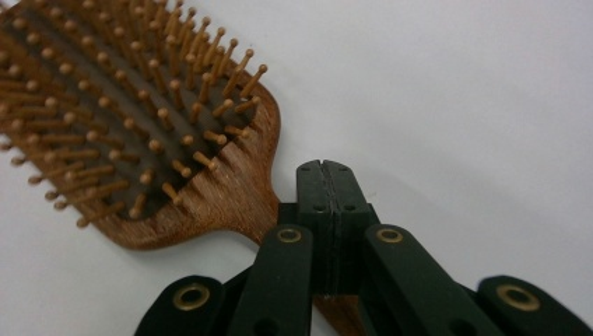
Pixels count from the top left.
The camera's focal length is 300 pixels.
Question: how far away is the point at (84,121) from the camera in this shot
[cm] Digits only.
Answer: 9.8

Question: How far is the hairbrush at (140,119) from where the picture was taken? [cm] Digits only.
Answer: 10.7

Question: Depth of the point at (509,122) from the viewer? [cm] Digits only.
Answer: 15.0

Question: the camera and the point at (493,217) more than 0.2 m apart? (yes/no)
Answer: No

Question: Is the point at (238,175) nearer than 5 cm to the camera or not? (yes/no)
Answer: No

